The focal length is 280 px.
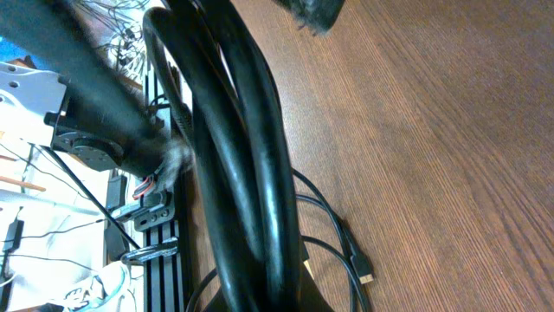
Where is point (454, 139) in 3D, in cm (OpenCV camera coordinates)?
(18.7, -1.7, 28.9)

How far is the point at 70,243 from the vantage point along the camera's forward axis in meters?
1.676

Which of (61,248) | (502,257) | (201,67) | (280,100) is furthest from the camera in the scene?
(61,248)

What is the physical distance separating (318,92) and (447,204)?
202 millimetres

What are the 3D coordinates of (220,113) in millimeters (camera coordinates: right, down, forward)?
(-12, -9, 60)

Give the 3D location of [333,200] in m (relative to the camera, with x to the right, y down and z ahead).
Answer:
(0.066, 0.050, 0.314)

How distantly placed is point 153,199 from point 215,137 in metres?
0.345

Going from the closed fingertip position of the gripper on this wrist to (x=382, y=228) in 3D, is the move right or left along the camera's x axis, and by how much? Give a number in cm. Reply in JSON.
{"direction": "right", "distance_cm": 10.9}

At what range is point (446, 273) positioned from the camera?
0.818ft

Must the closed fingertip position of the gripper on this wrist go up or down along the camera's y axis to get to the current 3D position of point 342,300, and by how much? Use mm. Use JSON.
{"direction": "down", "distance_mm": 107}

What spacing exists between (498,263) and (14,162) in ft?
9.194

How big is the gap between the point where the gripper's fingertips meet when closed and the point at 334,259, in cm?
21.8

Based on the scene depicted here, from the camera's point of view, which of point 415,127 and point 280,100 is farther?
point 280,100

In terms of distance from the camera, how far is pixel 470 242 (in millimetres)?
251

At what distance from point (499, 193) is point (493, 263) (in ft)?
0.205

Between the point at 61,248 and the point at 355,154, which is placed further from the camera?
the point at 61,248

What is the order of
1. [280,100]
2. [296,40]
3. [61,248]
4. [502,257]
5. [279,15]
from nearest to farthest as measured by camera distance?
1. [502,257]
2. [280,100]
3. [296,40]
4. [279,15]
5. [61,248]

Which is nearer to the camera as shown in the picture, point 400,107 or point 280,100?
point 400,107

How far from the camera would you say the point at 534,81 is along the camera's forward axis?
0.281 metres

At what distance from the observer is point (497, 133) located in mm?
276

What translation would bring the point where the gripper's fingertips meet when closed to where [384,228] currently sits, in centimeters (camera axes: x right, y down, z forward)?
(11.2, 3.9, 18.8)

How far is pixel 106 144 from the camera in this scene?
307mm

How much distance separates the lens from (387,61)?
35.4cm

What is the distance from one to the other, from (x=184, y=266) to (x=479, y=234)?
314 millimetres

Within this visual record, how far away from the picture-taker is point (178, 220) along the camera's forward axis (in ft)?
1.188

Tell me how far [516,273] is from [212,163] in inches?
11.34

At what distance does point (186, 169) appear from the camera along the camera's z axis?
412 millimetres
